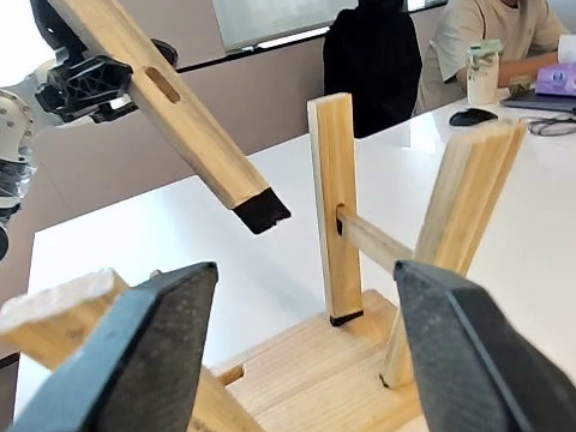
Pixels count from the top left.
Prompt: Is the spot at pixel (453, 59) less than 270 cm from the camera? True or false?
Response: true

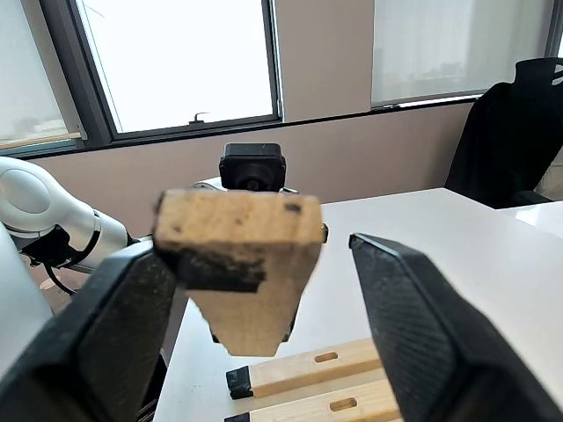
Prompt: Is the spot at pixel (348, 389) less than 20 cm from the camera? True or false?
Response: false

